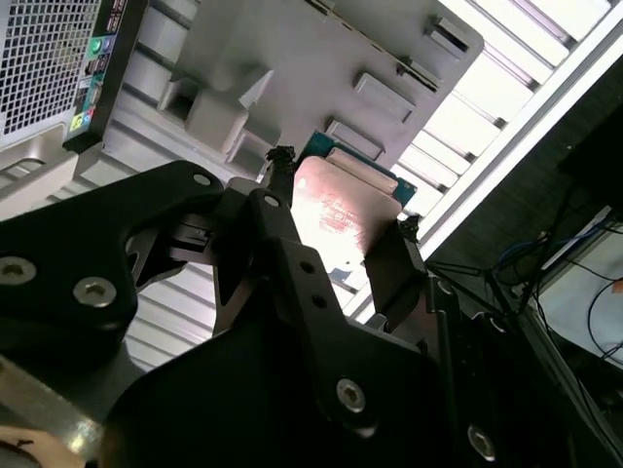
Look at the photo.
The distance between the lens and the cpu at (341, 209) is 145 mm.
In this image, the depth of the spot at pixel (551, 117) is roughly 350 mm.
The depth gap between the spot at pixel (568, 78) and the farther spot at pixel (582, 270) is 925 mm.
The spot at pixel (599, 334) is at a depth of 1404 mm.
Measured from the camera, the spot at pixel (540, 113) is 350 mm away.
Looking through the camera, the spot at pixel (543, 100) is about 343 mm away.
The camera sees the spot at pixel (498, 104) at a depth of 348 mm.
